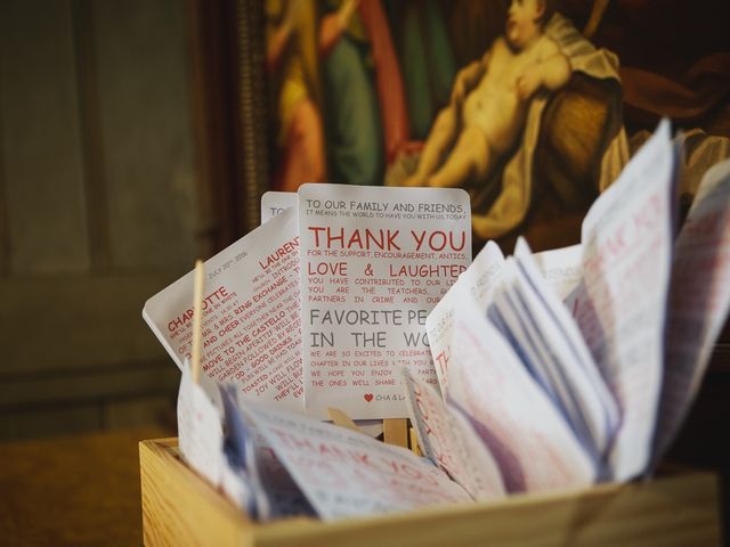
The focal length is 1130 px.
Looking through the camera, the card with red lettering seen at [374, 290] is about 824 millimeters away.
The wooden stick seen at [197, 320] is approximately 6 millimeters in width.
End to end, the card with red lettering seen at [374, 290] spans about 166 millimeters.
